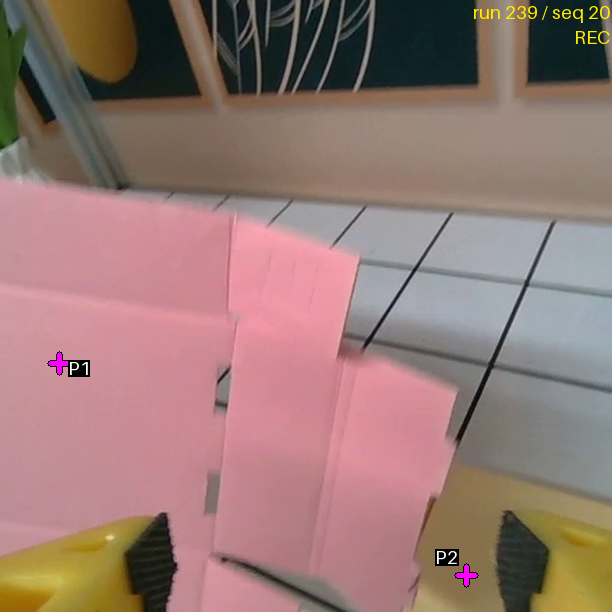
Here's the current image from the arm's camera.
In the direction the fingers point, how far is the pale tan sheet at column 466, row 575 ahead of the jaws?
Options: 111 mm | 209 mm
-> 111 mm
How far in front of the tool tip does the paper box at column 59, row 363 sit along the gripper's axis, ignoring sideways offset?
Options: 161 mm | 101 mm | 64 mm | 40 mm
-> 101 mm
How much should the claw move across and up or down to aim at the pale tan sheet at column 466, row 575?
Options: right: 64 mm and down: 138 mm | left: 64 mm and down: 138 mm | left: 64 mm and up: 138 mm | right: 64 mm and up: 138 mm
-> right: 64 mm and down: 138 mm
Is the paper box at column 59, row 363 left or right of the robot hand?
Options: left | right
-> left
